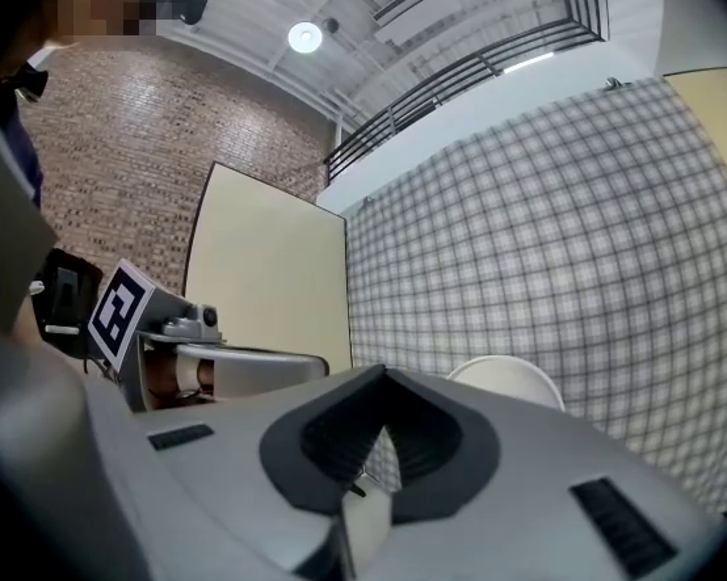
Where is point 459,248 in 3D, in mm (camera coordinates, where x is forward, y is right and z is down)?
(666, 355, -152)

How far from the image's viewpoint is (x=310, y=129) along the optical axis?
304.6 cm

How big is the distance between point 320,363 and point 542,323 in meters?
0.642

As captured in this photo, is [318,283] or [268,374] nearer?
[268,374]

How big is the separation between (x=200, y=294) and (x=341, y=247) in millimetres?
854

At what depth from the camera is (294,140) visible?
279.6 cm

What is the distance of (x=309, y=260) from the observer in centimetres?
108.9

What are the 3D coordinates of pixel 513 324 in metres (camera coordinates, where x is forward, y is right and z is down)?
(0.518, 0.464, 0.117)

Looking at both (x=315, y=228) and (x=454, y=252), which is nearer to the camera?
(x=454, y=252)

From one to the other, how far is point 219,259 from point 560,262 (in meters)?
1.227

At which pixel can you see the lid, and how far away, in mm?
(513, 379), 364 mm

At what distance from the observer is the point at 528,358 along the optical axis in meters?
0.476

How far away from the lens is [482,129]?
563mm

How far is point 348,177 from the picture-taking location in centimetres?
238.4

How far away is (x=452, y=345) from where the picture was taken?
684 millimetres

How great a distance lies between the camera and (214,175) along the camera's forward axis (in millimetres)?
705

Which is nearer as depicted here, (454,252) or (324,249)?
(454,252)

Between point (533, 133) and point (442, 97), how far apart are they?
1892mm
